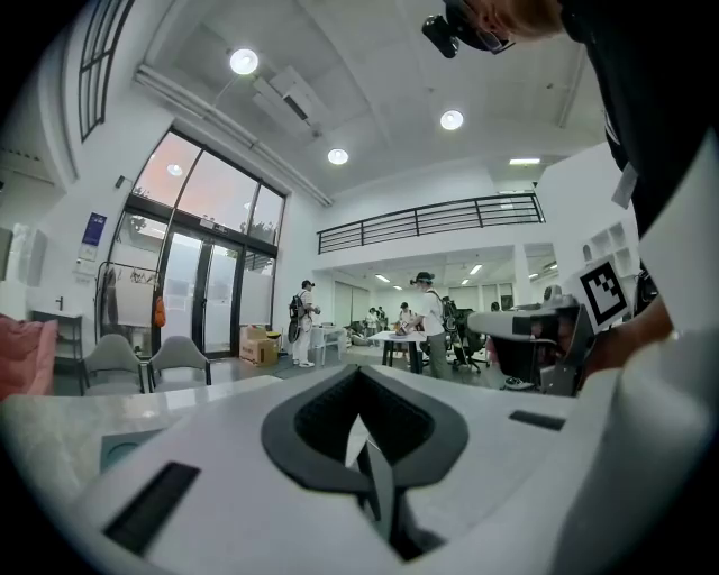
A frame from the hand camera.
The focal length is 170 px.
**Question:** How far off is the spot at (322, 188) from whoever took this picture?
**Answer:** 5.229 meters.

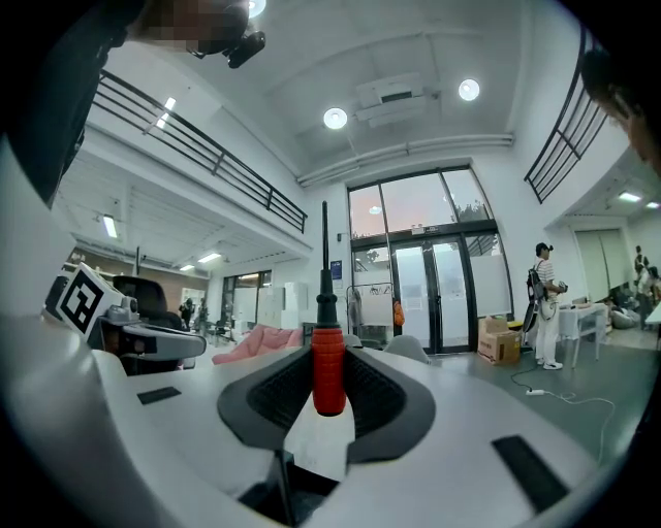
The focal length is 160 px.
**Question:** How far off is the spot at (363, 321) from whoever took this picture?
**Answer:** 3.320 meters.

